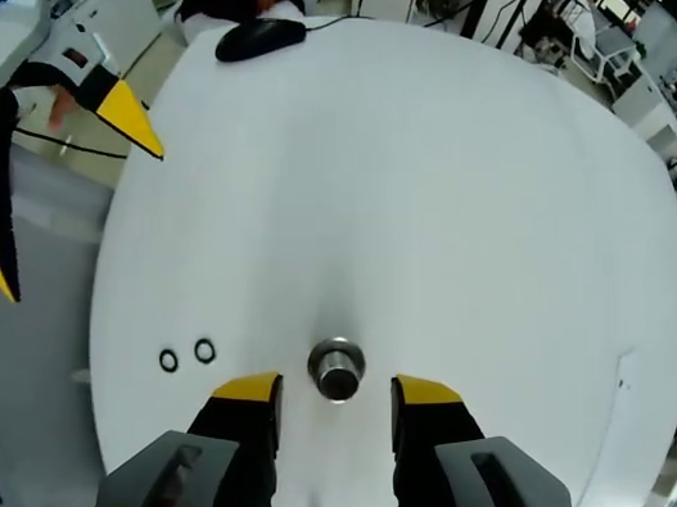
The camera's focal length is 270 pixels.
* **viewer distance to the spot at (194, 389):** 6.3 inches
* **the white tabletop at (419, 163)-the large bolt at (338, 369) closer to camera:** The large bolt
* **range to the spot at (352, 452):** 6.0 inches
